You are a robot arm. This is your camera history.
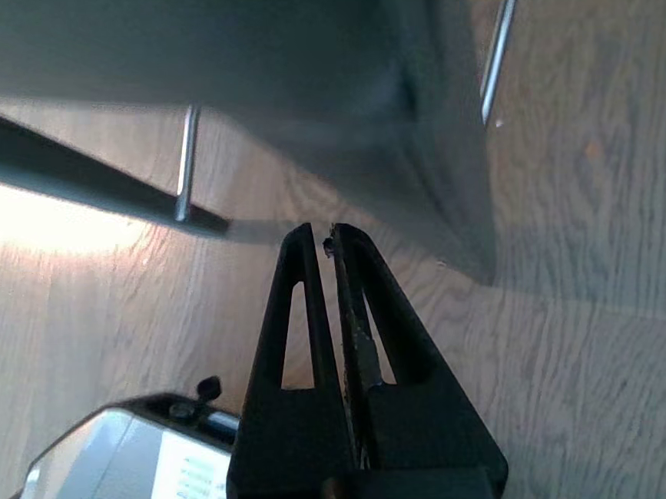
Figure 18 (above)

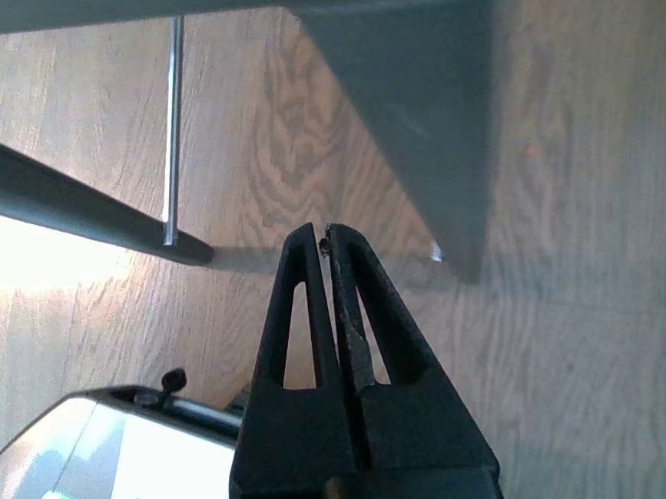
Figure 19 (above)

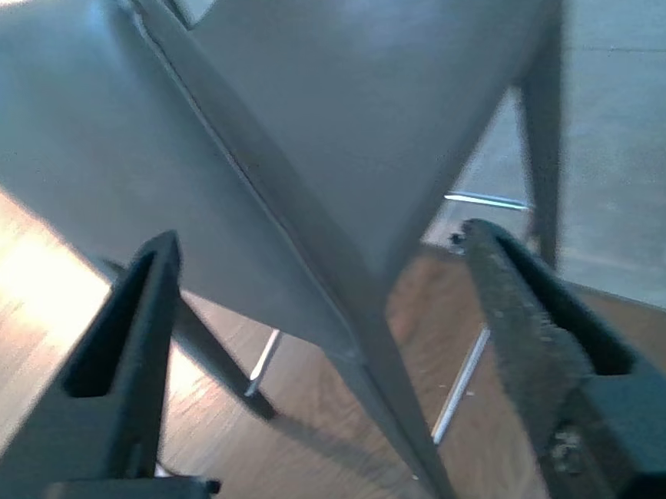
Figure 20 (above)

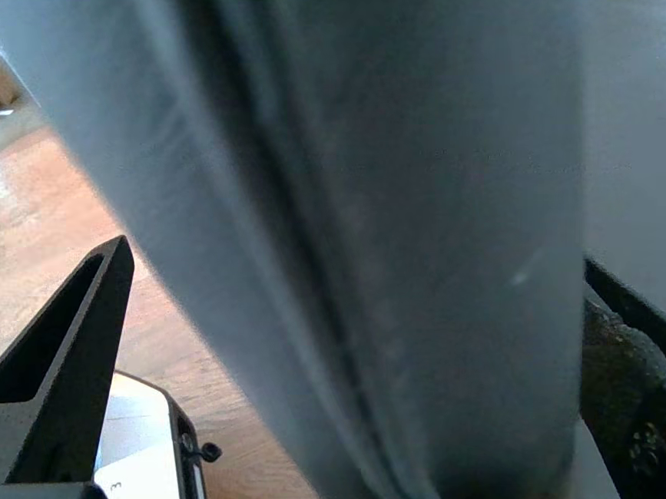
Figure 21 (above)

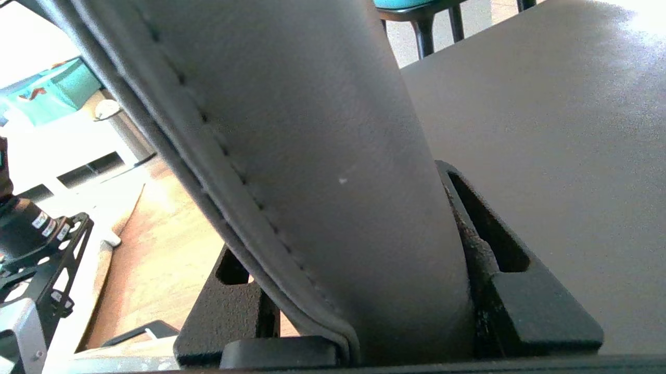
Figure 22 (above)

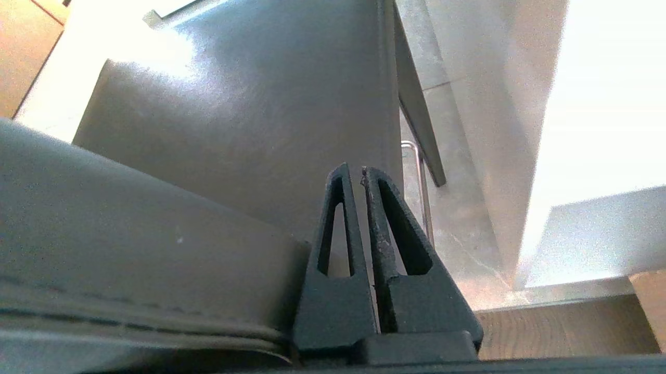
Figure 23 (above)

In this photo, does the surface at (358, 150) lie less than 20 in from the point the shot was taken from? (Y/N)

Y

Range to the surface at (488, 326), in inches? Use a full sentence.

The range from the camera to the surface at (488, 326) is 22.9 in.

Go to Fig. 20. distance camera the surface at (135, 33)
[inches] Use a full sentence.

Looking through the camera, the surface at (135, 33) is about 7.0 in away.

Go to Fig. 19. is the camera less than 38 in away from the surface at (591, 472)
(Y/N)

Y

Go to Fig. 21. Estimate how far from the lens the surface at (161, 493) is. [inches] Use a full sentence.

The z-distance from the camera to the surface at (161, 493) is 19.6 in.

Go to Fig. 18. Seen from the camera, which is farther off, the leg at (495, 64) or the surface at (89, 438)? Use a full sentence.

Looking at the leg at (495, 64) and the surface at (89, 438), the one further back is the leg at (495, 64).

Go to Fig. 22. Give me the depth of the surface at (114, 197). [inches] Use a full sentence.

The distance from the camera to the surface at (114, 197) is 67.9 in.

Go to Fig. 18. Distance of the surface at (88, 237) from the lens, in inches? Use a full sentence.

The camera sees the surface at (88, 237) at a depth of 28.6 in.

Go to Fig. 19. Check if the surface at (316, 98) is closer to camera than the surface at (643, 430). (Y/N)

N

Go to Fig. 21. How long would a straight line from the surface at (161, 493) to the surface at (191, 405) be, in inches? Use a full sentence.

In the real scene, the surface at (161, 493) and the surface at (191, 405) are separated by 13.1 in, point to point.

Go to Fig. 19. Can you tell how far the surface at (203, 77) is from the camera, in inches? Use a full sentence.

The surface at (203, 77) appears at a camera distance of 26.0 in.

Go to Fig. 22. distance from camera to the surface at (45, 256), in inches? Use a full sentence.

The z-distance from the camera to the surface at (45, 256) is 22.1 in.

